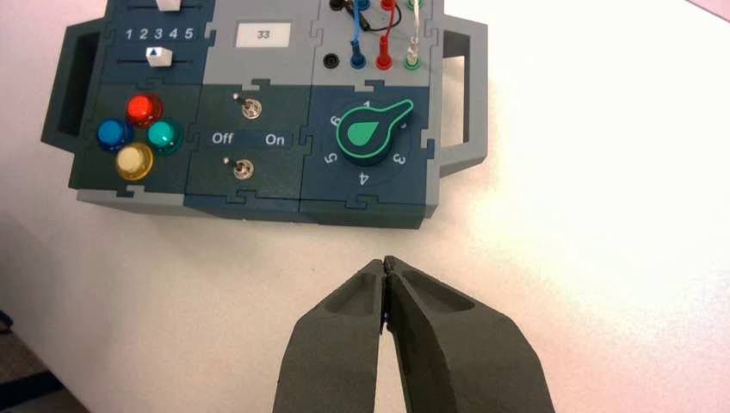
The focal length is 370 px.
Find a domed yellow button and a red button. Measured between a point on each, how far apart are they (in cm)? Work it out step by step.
Domed yellow button: pixel (135, 158), depth ≈ 30.9 cm
Red button: pixel (145, 103), depth ≈ 31.7 cm
Offset in the image plane ≈ 4.9 cm
Depth offset = 31.7 - 30.9 = 0.8 cm
Straight-line distance = sqrt(offset in the image plane^2 + depth offset^2) = sqrt(4.9^2 + 0.8^2) = 5.0 cm
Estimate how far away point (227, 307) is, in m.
0.38
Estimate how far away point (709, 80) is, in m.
0.37
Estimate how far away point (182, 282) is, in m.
0.38
